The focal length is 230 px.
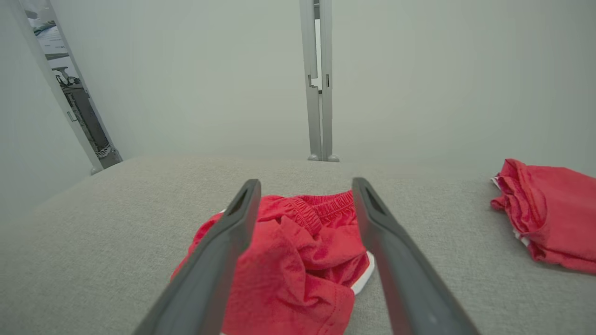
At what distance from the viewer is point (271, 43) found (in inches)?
26.39

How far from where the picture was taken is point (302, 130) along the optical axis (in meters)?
0.776

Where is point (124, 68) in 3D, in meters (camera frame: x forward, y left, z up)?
(0.855, 0.665, 0.379)

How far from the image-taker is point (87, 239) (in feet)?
1.052

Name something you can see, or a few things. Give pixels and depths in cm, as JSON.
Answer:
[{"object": "jersey", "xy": [554, 209], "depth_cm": 24.5}, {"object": "garment", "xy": [298, 261], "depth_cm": 17.5}]

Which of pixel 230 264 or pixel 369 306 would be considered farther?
pixel 369 306

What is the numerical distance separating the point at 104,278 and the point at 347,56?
68.0 cm

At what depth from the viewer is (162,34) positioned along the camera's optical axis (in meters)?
0.747

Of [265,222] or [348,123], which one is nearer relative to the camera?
[265,222]

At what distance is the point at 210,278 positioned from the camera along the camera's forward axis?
6.4 centimetres

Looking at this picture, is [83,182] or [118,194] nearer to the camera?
[118,194]

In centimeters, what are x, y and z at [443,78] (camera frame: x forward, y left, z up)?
(59.0, -38.0, 23.1)

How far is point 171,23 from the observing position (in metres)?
0.722

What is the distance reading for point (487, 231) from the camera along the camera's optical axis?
10.77 inches

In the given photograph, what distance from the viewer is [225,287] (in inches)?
2.77

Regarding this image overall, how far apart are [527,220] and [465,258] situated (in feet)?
0.279

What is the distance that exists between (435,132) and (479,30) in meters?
0.262

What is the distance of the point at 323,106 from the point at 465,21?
40.1 cm
